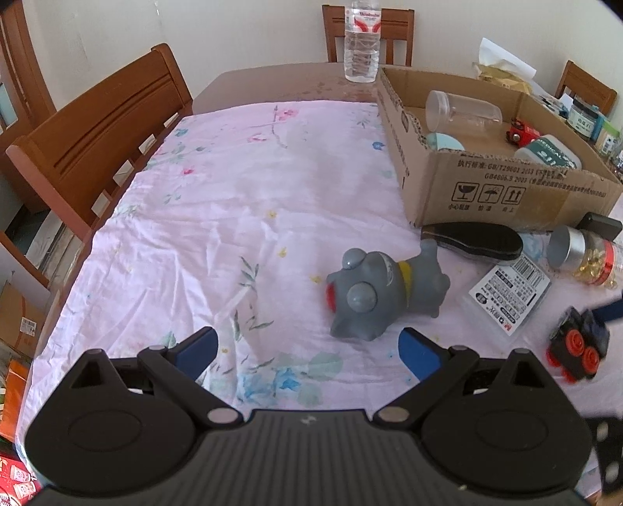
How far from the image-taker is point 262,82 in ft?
1.623

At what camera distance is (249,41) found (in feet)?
3.282

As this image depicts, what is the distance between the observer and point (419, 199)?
20.3 cm

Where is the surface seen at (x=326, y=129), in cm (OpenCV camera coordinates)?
(2.3, -16.5, 33.5)

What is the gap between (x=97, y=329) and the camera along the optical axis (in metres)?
0.183

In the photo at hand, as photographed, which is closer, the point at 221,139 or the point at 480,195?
the point at 480,195

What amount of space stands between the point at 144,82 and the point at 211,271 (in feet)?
1.468

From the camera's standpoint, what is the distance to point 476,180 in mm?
181

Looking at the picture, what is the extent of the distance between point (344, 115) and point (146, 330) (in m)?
0.349

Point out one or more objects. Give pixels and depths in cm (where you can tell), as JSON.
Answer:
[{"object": "black block", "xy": [601, 225]}, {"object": "open cardboard box", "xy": [506, 195], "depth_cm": 18.9}, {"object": "black oval insole", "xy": [474, 241], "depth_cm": 19.6}, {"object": "train", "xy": [577, 351]}, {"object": "white labelled pack", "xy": [509, 291], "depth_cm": 17.5}, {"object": "grey rubber animal toy", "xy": [382, 296], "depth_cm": 15.4}]

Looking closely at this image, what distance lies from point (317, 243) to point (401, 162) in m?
0.110

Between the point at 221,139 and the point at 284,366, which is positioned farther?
the point at 221,139

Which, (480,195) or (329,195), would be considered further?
(329,195)

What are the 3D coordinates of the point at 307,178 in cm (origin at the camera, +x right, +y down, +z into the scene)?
(-0.1, -8.0, 27.0)

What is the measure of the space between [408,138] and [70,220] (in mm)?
410

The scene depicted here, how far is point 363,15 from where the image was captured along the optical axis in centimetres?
35.6

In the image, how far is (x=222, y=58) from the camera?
1055 millimetres

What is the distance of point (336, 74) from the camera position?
504mm
